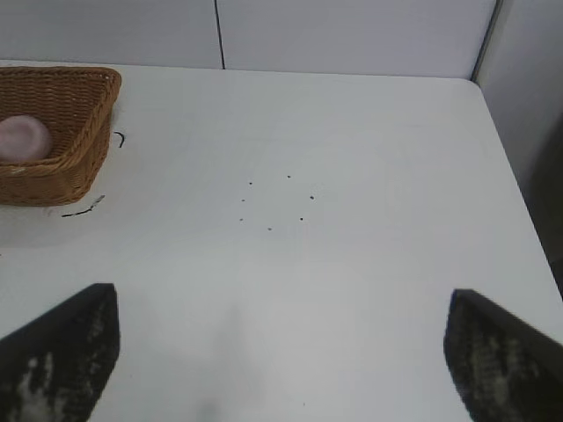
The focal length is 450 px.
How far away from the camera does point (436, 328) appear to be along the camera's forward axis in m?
0.386

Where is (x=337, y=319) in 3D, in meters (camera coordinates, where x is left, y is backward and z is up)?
(-0.046, -0.389, -0.102)

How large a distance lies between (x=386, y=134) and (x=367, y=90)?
10.8cm

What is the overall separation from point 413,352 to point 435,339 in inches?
0.95

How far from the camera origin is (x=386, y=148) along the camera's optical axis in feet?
1.838

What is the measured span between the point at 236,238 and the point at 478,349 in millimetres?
358

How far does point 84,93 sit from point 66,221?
18.3 cm

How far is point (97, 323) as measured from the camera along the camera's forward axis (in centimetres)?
10.7

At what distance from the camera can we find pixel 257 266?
427 mm

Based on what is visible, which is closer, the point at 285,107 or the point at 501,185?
the point at 501,185

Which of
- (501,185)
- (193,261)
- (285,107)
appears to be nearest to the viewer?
(193,261)

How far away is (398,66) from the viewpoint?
67.6 centimetres

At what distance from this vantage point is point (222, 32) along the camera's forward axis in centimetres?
65.6

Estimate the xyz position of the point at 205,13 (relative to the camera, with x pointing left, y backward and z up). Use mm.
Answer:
(111, -636, 263)

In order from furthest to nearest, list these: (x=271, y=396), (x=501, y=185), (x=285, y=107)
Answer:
(x=285, y=107) > (x=501, y=185) > (x=271, y=396)

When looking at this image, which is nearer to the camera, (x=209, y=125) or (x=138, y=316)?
(x=138, y=316)

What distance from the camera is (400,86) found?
0.667 m

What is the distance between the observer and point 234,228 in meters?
0.461

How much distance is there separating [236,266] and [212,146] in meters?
0.188

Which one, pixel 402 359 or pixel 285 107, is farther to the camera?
pixel 285 107

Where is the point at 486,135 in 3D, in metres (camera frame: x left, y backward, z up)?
(-0.260, -0.584, 0.084)

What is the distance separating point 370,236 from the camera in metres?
0.458

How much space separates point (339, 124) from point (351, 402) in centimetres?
35.9
